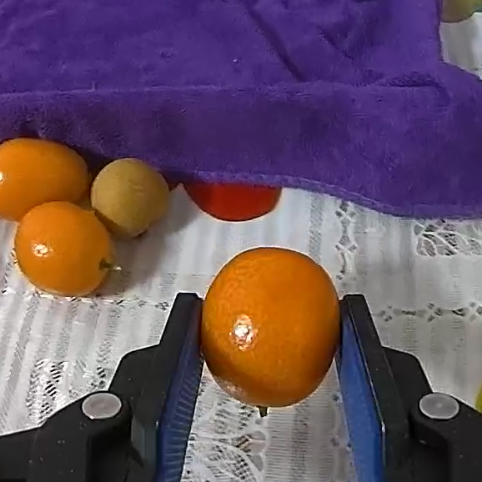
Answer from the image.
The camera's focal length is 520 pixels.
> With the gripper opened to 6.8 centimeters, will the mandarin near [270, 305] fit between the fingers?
Yes
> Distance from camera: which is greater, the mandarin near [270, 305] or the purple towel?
The purple towel
